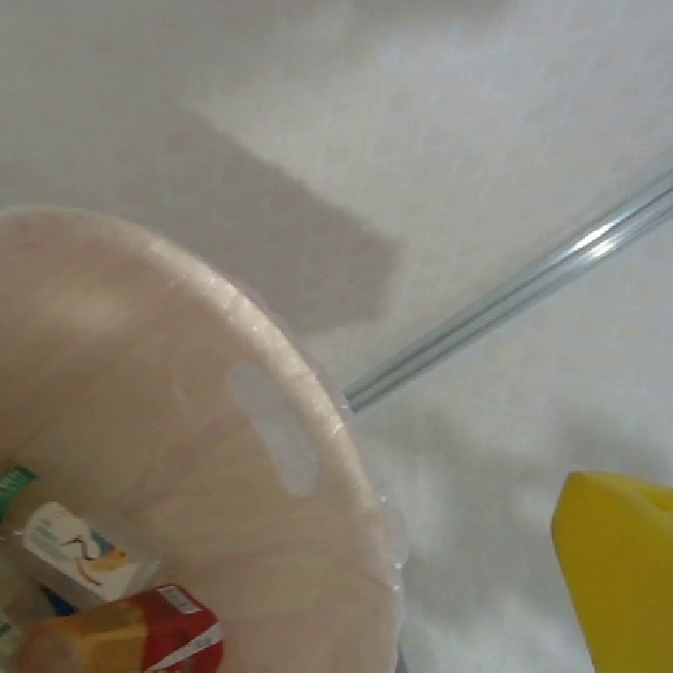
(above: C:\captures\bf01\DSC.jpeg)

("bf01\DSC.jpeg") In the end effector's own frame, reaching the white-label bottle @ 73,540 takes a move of 111 millimeters left, 233 millimeters down and 183 millimeters forward.
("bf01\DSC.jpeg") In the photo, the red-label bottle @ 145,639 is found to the left of the gripper.
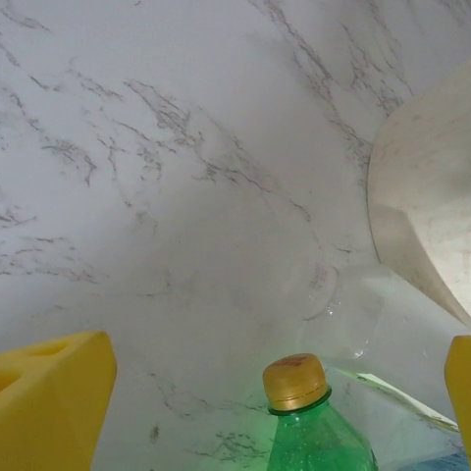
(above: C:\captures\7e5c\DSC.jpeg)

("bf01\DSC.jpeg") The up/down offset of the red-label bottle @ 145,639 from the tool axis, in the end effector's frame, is 210 millimeters down.
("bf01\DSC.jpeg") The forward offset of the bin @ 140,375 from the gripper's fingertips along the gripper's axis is 252 millimeters.
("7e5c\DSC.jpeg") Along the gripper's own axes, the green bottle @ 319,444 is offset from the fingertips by 18 millimeters right, 98 millimeters down and 37 millimeters forward.
